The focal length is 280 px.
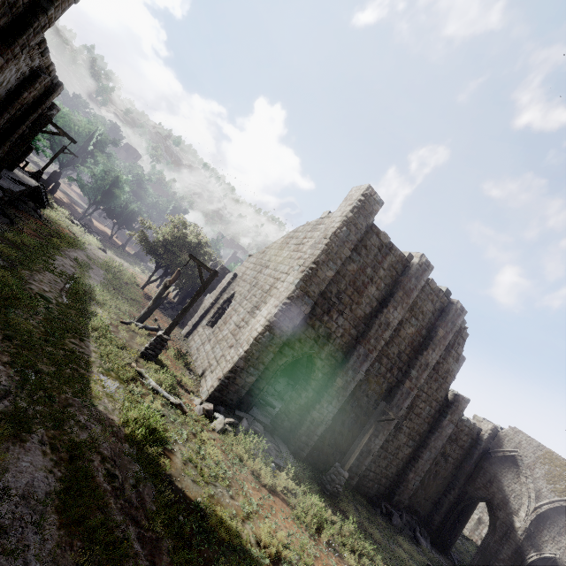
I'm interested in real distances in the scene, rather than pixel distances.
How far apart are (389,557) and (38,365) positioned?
14.2m

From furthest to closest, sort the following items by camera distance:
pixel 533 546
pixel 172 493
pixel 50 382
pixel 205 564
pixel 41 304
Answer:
pixel 533 546, pixel 41 304, pixel 50 382, pixel 172 493, pixel 205 564

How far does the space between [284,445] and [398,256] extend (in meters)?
11.1

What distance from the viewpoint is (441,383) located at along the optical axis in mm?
18125

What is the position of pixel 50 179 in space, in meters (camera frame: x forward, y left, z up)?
(38.00, 31.17, 13.95)

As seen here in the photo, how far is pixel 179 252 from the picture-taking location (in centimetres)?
2414

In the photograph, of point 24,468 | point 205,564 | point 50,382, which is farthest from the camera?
point 50,382

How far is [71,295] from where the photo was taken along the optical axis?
1277 centimetres

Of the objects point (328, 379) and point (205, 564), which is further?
point (328, 379)

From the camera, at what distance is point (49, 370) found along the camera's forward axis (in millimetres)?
7082

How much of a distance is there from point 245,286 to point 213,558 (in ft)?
46.6

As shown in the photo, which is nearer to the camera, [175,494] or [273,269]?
[175,494]

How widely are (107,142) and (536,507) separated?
66.6 meters

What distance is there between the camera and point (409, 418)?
57.4 ft

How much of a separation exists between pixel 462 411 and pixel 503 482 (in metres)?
6.26

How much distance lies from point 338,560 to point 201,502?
4965mm

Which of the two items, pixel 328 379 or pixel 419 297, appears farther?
pixel 419 297

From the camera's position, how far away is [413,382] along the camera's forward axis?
16.5 metres

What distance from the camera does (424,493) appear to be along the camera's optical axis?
63.0 feet

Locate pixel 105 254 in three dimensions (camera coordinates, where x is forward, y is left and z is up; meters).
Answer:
(29.55, 18.51, 3.00)

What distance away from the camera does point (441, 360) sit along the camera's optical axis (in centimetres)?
1777

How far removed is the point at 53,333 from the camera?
29.2ft

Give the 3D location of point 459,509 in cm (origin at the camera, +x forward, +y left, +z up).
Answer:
(1969, -1227, -1578)
